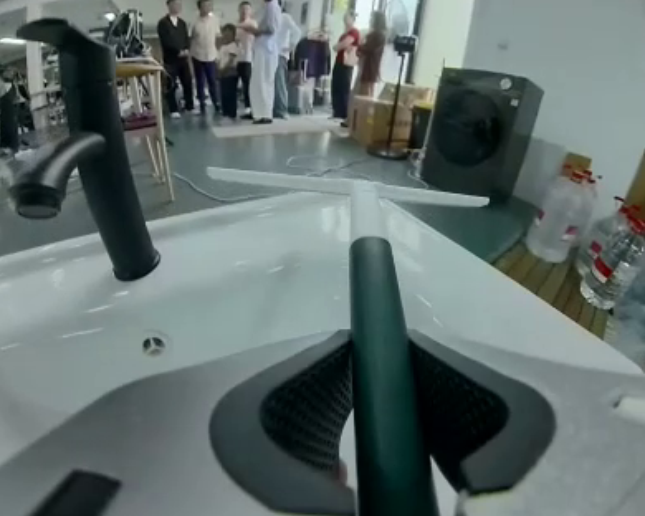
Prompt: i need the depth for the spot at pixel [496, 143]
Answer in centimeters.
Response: The spot at pixel [496, 143] sits about 110.5cm away.

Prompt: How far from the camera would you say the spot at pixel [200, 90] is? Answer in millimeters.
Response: The depth is 3149mm.

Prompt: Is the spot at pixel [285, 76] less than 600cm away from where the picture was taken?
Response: Yes.

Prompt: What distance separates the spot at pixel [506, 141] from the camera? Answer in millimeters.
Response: It's about 1054mm away.

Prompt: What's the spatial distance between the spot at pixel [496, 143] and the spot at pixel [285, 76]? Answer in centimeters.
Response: About 288.5cm, straight-line.

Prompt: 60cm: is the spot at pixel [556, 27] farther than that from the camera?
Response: Yes.

